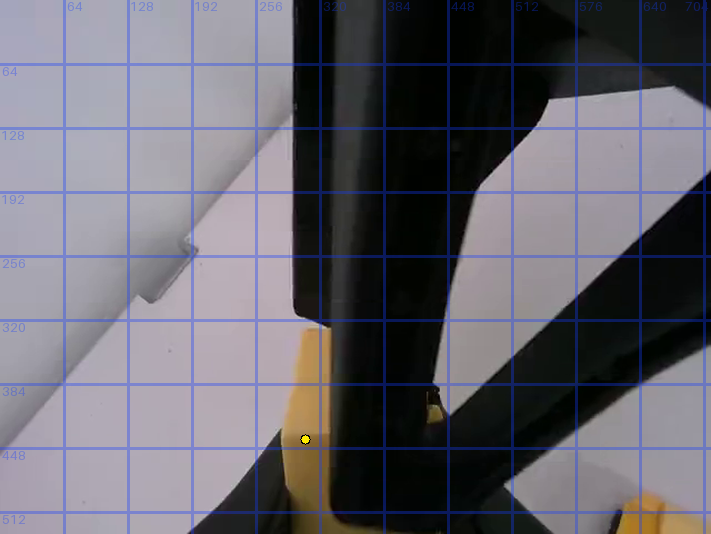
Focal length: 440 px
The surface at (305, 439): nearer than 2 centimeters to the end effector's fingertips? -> No
